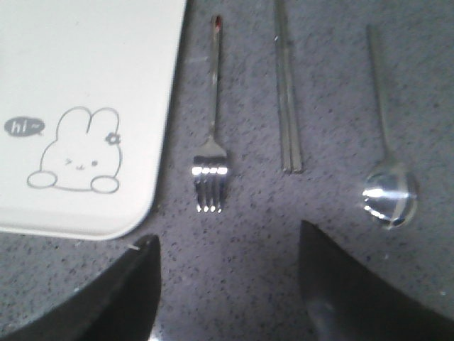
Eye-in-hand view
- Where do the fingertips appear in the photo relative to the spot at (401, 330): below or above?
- The fingertips appear above the spot at (401, 330) in the photo.
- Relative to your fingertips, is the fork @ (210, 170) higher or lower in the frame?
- The fork @ (210, 170) is higher in the frame.
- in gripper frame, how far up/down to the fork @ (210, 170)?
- The up/down move of the end effector in its own frame that lines it up with the fork @ (210, 170) is 25mm down.
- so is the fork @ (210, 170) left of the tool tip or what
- Yep
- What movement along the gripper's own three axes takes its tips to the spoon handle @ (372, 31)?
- 124mm to the right, 70mm up and 229mm forward to reach the spoon handle @ (372, 31).
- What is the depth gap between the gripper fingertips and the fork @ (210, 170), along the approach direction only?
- Close to 141mm.
